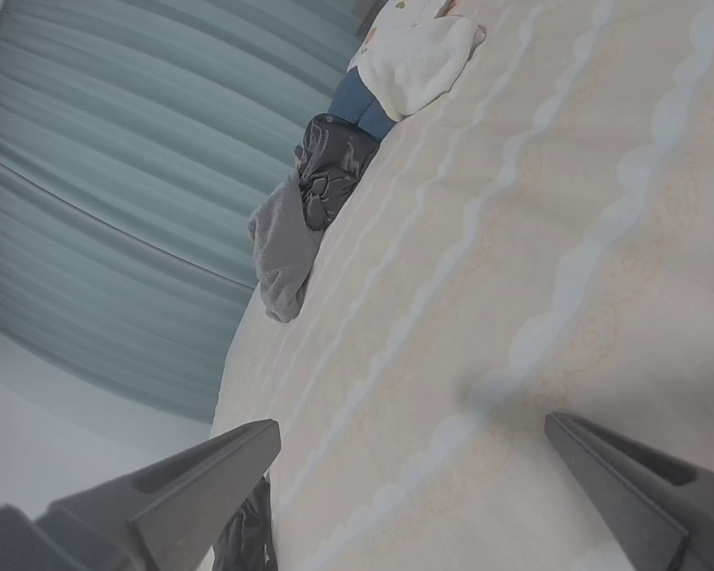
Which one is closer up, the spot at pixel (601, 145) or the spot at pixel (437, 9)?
The spot at pixel (601, 145)
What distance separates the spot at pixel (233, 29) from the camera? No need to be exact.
Approximately 1090 millimetres
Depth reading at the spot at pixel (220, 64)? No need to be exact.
Approximately 1177 millimetres
